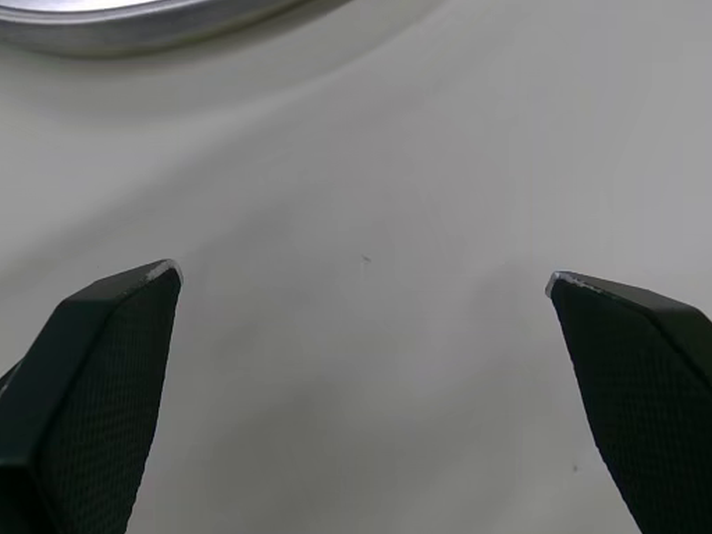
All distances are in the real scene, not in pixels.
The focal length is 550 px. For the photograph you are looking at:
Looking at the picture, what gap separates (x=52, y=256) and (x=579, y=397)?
0.365 feet

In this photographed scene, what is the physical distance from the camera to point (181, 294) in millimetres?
113

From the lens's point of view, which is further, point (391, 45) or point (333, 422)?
point (391, 45)

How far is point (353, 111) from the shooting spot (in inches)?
5.02

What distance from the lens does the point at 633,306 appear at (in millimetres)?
80

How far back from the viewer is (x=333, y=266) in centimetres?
12.0

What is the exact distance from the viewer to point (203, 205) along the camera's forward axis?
0.390 ft

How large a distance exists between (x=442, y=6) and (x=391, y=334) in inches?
3.26

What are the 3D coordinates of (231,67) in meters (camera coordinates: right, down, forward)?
(-0.030, -0.047, 0.124)

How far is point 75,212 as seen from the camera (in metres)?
0.12

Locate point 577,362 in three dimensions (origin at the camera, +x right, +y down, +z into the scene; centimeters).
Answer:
(3.8, 1.7, 9.6)

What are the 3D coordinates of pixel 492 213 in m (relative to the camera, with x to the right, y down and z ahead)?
(0.031, -0.012, 0.127)

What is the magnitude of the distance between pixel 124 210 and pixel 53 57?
0.134 ft

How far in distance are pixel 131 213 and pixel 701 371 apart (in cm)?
10.7

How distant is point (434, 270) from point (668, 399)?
0.189 ft

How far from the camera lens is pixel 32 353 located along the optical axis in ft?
0.20

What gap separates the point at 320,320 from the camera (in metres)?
0.12

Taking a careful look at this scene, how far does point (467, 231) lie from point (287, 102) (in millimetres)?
52

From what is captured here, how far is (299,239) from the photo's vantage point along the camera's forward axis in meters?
0.12
